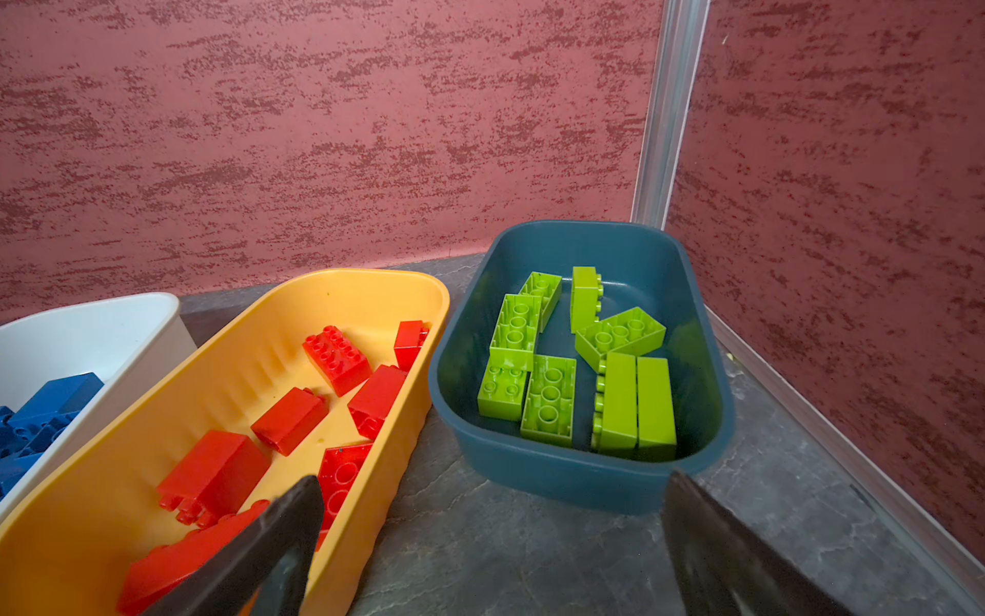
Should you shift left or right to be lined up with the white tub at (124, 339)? left
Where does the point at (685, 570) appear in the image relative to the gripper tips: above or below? below
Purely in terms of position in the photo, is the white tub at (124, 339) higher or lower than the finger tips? higher
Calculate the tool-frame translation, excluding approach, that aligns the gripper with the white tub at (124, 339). left: 0.333 m / down: 0.088 m
